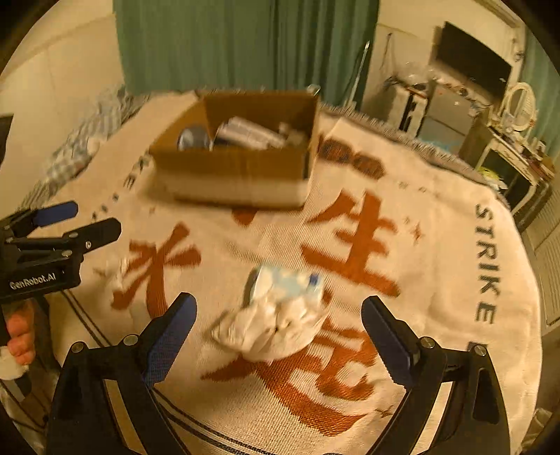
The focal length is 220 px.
Question: how far away is the spot at <396, 297> from the camera in this shot
(Unit: mm)
Answer: Looks like 243 millimetres.

Question: How far off is the spot at <287, 259> from whoever took this picture? (Unit: mm)
Answer: 269 millimetres or so.

Question: How far off is the spot at <102, 297> from whoever took this picture? (Unit: mm)
Answer: Close to 217 millimetres.

